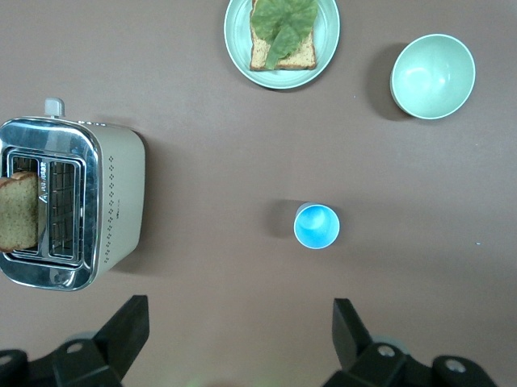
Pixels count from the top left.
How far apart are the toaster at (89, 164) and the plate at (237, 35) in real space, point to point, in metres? roughly 0.335 metres
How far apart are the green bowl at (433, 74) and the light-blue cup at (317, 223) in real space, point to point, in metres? roughly 0.339 metres
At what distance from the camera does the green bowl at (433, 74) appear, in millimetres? roughly 550 millimetres
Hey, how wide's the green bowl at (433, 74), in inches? roughly 5.3 inches
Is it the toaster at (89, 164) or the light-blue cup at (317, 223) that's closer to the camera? the toaster
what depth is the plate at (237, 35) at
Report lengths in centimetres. roughly 55.3 centimetres
